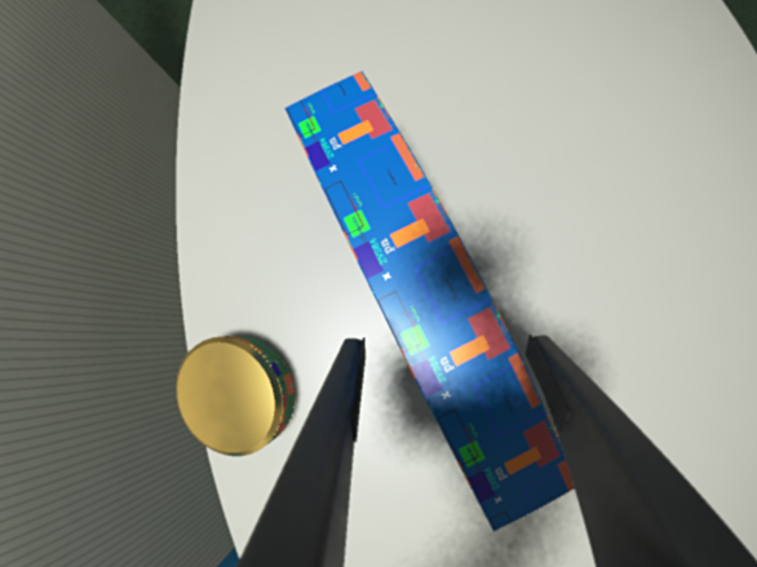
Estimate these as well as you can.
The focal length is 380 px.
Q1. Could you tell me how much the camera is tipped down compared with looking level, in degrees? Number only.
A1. 81

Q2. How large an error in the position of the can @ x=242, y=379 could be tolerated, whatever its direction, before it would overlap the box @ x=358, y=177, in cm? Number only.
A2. 9

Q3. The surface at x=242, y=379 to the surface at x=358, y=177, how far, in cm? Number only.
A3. 15

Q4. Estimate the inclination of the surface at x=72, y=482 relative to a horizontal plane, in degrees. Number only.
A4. 90

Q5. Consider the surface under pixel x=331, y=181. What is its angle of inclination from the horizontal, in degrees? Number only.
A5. 0

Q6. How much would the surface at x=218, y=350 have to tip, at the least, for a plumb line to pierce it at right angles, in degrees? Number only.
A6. 0

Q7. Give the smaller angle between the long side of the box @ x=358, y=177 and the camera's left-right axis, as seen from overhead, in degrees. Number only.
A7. 64

